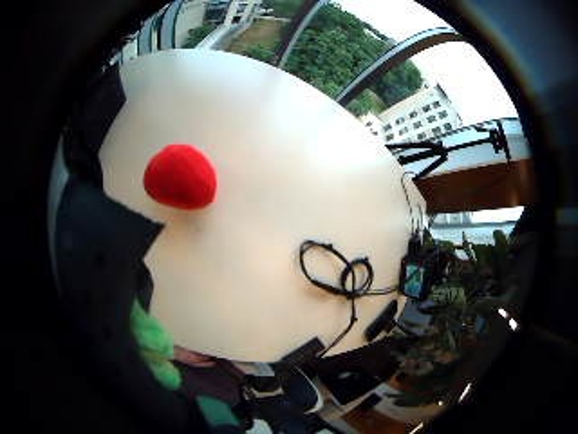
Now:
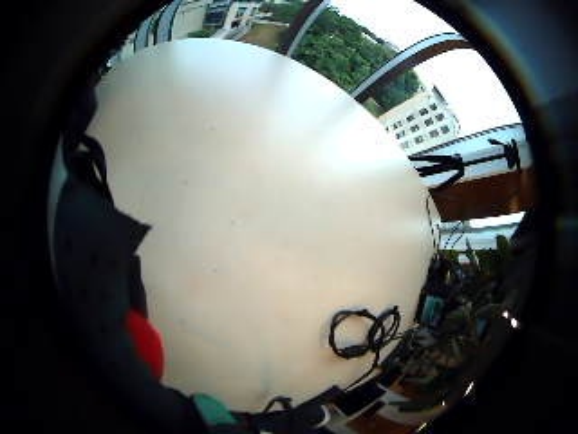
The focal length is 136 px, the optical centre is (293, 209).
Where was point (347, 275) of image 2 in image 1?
[313, 213]
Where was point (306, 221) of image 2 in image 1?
[280, 168]
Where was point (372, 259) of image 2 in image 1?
[338, 207]
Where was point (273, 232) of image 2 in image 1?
[258, 172]
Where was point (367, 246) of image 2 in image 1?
[331, 195]
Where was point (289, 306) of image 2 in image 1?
[267, 225]
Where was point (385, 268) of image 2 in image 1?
[352, 219]
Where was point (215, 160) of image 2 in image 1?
[225, 131]
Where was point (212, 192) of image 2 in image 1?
[222, 148]
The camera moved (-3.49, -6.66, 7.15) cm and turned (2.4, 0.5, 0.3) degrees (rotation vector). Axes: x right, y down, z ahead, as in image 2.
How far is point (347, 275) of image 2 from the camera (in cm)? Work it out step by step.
Same point in image 1: (313, 213)
Lens distortion: too large to triangulate
Depth by eye ≈ 15.1 cm
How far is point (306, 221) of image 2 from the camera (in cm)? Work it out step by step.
Same point in image 1: (280, 168)
Lens distortion: small
Without the rotation = (280, 168) rotated by (-2.4, -0.5, -0.3) degrees = (279, 174)
Shift in y = 174 - 221 = -47 px
Pixels from centre = 174 - 209 = -35 px
Depth = (focal length × move down - pixels from centre × move ahead) / shift = (136 × (-6.66) - (-35) × 7.15) / (-47) = (-905.76 - (-250.25)) / (-47) = -655.51 / (-47) = 13.9 cm
